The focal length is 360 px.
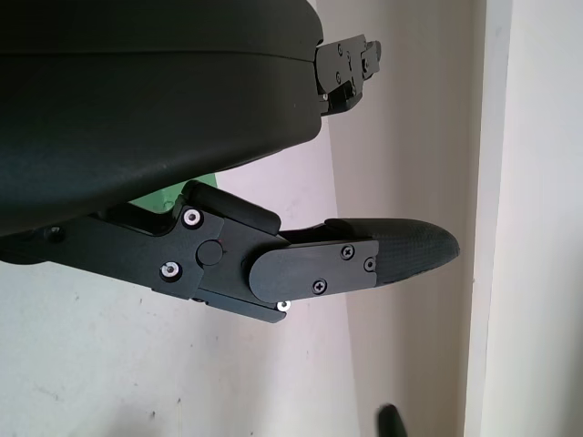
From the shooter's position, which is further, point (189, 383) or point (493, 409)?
point (493, 409)

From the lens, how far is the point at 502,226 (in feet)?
1.498

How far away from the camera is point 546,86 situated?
393mm

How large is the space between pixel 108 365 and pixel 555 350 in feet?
1.943

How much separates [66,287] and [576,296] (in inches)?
22.88

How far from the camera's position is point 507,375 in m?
0.545

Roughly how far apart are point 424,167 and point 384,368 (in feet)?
1.149

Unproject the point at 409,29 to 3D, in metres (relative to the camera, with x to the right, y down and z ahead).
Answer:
(0.143, -0.223, 0.426)

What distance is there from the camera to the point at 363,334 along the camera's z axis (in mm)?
589

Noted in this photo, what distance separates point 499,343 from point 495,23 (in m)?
0.432

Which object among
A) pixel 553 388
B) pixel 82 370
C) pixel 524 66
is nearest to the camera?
pixel 82 370

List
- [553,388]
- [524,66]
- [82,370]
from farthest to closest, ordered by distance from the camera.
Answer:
[553,388] → [524,66] → [82,370]

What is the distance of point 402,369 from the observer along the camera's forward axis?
23.41 inches

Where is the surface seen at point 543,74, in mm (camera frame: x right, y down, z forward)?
(278, -155, 389)

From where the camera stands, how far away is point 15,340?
145 millimetres

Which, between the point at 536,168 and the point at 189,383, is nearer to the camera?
the point at 189,383

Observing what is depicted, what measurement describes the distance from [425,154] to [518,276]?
0.687 ft

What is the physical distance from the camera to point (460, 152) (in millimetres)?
442

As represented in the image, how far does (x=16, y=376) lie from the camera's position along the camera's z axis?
0.145 m

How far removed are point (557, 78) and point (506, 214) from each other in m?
0.162

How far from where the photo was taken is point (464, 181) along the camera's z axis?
45.1 centimetres

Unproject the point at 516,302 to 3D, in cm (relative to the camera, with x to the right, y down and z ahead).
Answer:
(31.5, 12.2, 49.5)

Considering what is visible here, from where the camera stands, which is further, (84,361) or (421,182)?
(421,182)
